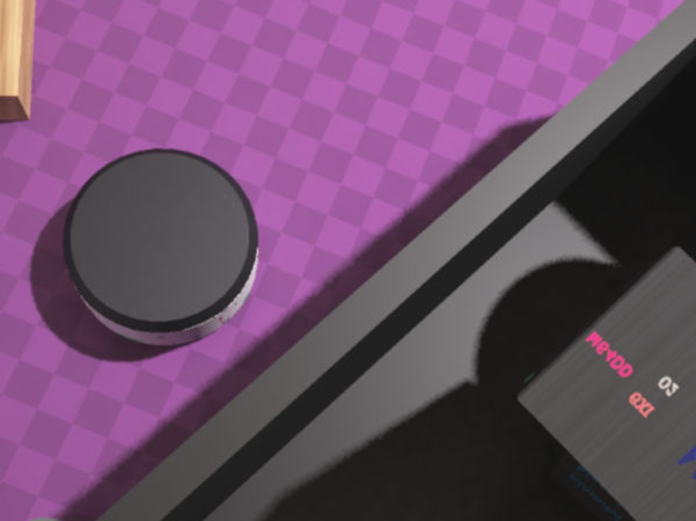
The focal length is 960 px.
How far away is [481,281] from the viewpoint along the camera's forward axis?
1.503 feet

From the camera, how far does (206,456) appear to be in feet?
0.848

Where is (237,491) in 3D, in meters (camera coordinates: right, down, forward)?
(-0.049, 0.102, 0.418)

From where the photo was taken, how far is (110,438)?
1.384 feet

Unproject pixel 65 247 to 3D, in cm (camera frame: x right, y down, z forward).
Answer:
(-12.2, -0.6, 41.2)

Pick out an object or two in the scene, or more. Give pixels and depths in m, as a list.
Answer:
- can [161,246]: 0.414 m

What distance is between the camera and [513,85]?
0.494 metres

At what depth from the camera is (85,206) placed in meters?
0.415

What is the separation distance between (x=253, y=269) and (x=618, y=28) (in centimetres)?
24.0

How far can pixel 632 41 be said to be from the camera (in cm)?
50.9

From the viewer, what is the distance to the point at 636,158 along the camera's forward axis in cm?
48.6

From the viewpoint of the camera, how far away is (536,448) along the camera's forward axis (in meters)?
0.438

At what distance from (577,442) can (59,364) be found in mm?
253
